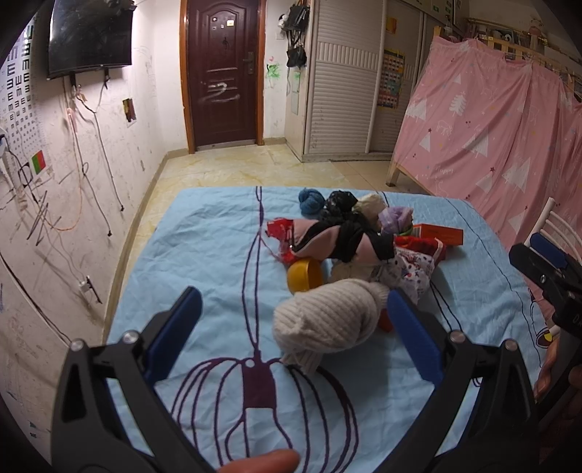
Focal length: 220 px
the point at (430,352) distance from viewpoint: 6.2 cm
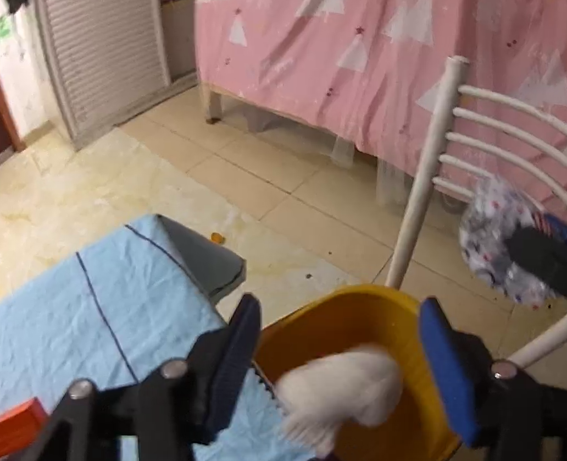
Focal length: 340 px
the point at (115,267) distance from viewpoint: 26.2 cm
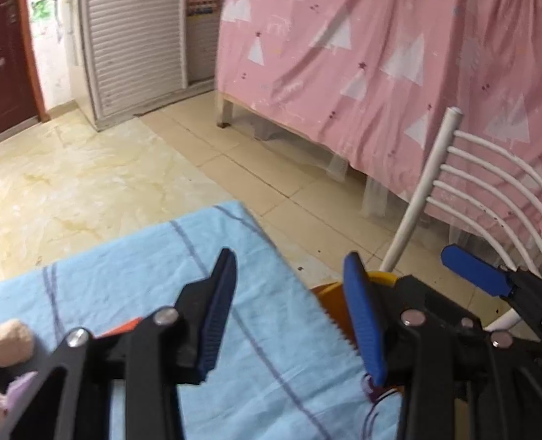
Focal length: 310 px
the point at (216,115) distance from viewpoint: 204.3 cm
